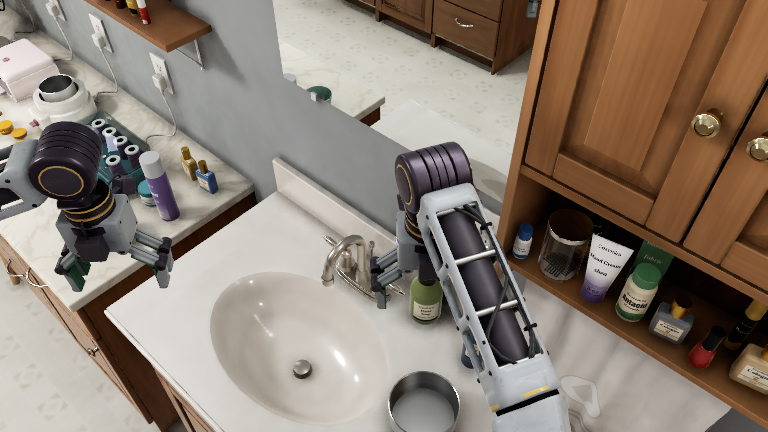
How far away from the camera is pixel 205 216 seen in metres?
1.731

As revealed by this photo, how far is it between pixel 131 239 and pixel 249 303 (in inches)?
26.94

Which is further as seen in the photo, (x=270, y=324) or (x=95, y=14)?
(x=95, y=14)

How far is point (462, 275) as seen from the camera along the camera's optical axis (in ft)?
2.186

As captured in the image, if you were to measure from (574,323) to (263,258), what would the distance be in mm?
802

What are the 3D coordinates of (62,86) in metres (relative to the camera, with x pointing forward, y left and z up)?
(2.007, 1.045, 0.421)

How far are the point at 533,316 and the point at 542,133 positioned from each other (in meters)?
0.417

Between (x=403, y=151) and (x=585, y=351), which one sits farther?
(x=403, y=151)

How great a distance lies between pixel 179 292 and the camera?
1454 mm

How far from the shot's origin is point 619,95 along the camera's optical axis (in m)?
0.667

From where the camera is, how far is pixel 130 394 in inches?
74.47

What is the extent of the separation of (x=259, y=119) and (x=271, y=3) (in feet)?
1.242

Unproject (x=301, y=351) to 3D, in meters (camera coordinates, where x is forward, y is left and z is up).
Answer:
(1.489, 0.199, -0.327)

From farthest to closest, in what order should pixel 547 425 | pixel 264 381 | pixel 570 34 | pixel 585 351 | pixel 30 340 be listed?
pixel 30 340, pixel 264 381, pixel 585 351, pixel 570 34, pixel 547 425

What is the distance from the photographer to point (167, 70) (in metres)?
1.784

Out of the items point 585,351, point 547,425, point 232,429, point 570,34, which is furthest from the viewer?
point 232,429

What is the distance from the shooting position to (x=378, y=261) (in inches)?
33.86

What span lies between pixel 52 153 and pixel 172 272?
0.822 metres

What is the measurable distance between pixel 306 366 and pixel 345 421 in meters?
0.231

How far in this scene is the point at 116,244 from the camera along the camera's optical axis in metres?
0.828

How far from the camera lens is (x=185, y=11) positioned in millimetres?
1511

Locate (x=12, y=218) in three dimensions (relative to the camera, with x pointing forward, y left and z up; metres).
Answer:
(1.724, 1.037, -0.007)

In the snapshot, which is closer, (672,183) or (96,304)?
(672,183)
